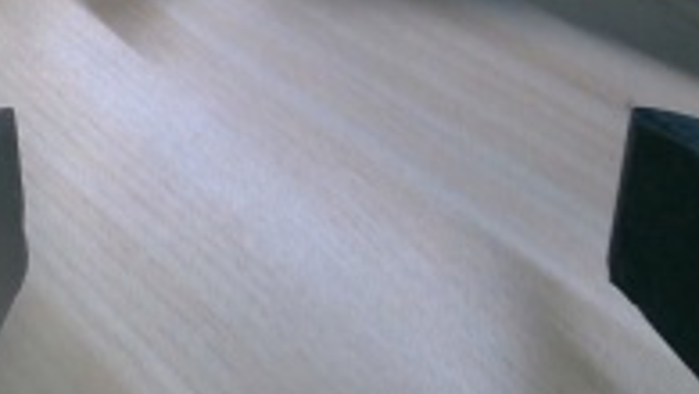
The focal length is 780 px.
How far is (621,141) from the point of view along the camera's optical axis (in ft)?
0.458

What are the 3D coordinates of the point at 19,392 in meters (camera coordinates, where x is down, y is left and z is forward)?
(0.030, 0.050, 0.118)

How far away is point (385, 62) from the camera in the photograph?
0.144 meters

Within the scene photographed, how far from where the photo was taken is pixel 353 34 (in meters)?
0.147

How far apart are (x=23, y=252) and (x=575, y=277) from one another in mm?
84

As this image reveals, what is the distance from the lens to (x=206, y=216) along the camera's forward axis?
0.131 meters

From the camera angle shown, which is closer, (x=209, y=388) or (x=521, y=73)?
(x=209, y=388)

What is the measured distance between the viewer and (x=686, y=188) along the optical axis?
0.088 metres

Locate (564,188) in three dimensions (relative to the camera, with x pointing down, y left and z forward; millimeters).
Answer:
(-2, -35, 136)

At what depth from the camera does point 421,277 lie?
128 millimetres

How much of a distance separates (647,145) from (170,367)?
74 mm

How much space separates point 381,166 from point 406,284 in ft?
0.069

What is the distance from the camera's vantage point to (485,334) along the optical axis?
12.5 cm

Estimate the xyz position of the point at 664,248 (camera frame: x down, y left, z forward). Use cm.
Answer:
(0.5, -3.4, 9.2)

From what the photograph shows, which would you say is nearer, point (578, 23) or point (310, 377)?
point (310, 377)

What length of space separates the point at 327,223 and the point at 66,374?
4.8 centimetres

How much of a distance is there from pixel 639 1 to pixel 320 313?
0.085 meters

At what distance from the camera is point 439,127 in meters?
0.139

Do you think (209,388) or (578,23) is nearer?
(209,388)

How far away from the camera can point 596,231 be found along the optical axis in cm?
13.3
